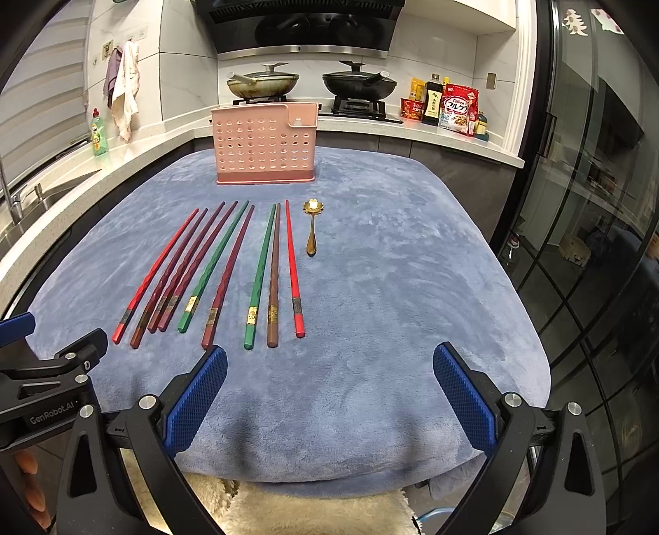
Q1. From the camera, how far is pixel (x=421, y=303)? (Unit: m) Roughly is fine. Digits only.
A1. 0.24

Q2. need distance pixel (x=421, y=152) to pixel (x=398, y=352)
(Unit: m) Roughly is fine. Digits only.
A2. 0.85

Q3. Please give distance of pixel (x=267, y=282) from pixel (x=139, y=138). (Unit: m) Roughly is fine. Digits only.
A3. 1.01

